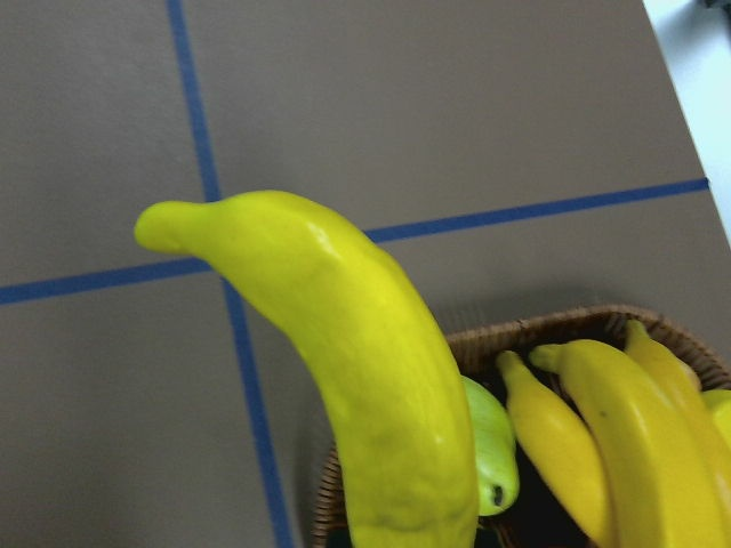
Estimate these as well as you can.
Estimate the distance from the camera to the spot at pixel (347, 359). ~0.134 meters.
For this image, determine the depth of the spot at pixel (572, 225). ~0.385 meters.
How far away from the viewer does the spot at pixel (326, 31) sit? ~0.380 meters.
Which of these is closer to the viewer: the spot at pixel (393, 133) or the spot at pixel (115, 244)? The spot at pixel (115, 244).
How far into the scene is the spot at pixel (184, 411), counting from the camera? ~0.313 meters.
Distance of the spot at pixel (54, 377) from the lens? ~0.304 meters.
